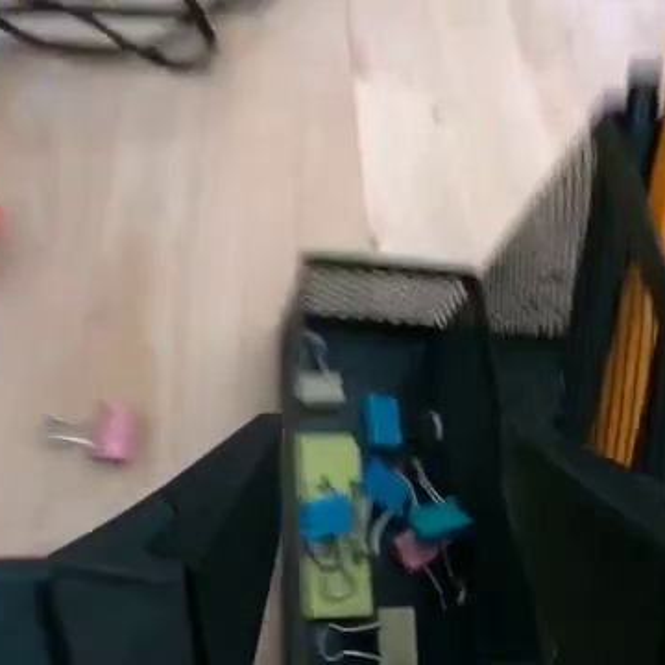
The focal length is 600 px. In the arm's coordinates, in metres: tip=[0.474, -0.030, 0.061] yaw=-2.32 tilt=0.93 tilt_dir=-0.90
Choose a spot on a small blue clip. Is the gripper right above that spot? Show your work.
Small blue clip: pixel (388, 490)
Where the gripper would land: (323, 526)
Error right in the picture ≈ 0.019 m
Error up in the picture ≈ 0.012 m
Picture right, in the arm's axes = (cos(yaw), sin(yaw)) = (cos(-2.32), sin(-2.32)) = (-0.681, -0.732)
Picture up, in the arm's axes = (-sin(yaw), cos(yaw)) = (0.732, -0.681)
Move = error right * picture right + error up * picture up = 0.019 * (-0.681, -0.732) + 0.012 * (0.732, -0.681) = (-0.004, -0.022) m
New position = tip + move = (0.474, -0.030) + (-0.004, -0.022) = (0.470, -0.052) m
Distance to move = sqrt((-0.004)^2 + (-0.022)^2) = 0.022 m
Lined up (within 0.02 m)? 0.022 >= 0.02, so no
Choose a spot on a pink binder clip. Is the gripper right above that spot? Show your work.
Pink binder clip: pixel (104, 435)
Where the gripper would land: (323, 526)
Error right in the picture ≈ -0.061 m
Error up in the picture ≈ 0.022 m
Picture right, in the arm's axes = (cos(yaw), sin(yaw)) = (cos(-2.32), sin(-2.32)) = (-0.681, -0.732)
Picture up, in the arm's axes = (-sin(yaw), cos(yaw)) = (0.732, -0.681)
Move = error right * picture right + error up * picture up = -0.061 * (-0.681, -0.732) + 0.022 * (0.732, -0.681) = (0.058, 0.030) m
New position = tip + move = (0.474, -0.030) + (0.058, 0.030) = (0.532, 0.000) m
Distance to move = sqrt(0.058^2 + 0.030^2) = 0.065 m
Lined up (within 0.02 m)? 0.065 >= 0.02, so no
